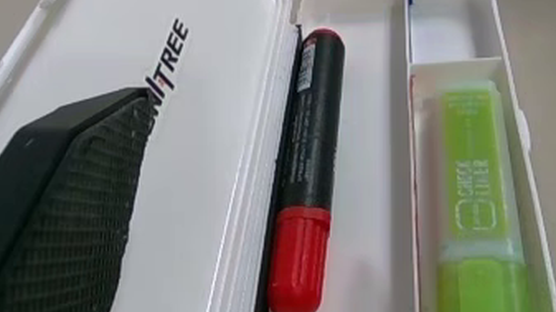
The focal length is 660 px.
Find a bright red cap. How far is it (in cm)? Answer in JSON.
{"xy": [302, 230], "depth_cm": 19.9}
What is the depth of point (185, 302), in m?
0.179
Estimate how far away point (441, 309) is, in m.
0.182
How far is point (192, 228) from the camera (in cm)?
19.3
